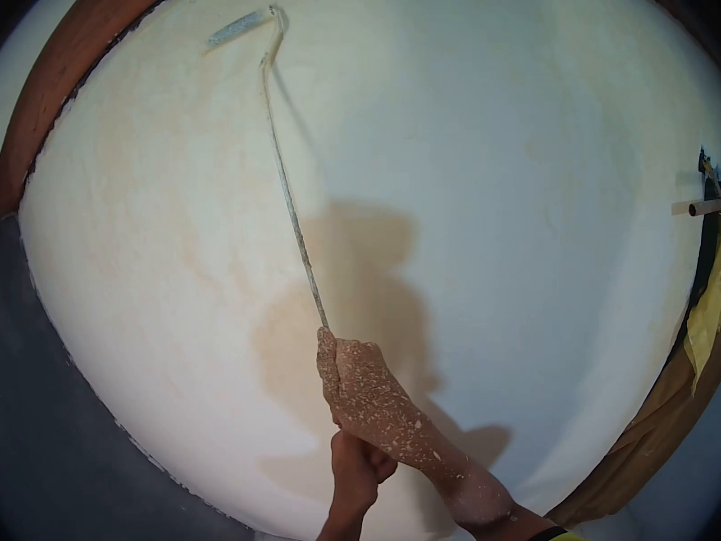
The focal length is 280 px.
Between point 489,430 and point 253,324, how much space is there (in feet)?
1.711

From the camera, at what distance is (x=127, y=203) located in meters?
0.332

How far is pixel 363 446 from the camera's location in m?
0.234

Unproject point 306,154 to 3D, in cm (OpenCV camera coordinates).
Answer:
(-6.3, -13.7, 30.2)

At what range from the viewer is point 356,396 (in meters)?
0.209

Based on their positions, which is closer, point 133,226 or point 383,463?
point 383,463

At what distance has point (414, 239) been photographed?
340mm

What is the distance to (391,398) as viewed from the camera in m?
0.216

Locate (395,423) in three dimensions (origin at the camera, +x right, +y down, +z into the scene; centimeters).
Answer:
(3.0, 12.6, 20.2)

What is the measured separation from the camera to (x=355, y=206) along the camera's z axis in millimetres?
325

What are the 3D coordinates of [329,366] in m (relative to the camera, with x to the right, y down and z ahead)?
(-0.027, 0.083, 0.230)

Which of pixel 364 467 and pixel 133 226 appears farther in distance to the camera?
pixel 133 226

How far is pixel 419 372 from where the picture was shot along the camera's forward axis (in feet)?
1.318

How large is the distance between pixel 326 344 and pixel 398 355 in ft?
0.604

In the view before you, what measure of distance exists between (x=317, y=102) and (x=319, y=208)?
130 mm

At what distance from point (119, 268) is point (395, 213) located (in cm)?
51.9

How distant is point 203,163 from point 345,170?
0.194 metres

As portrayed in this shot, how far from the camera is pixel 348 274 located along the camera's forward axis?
0.353 meters

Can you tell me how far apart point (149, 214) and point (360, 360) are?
390 millimetres

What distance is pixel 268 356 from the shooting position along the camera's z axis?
16.84 inches
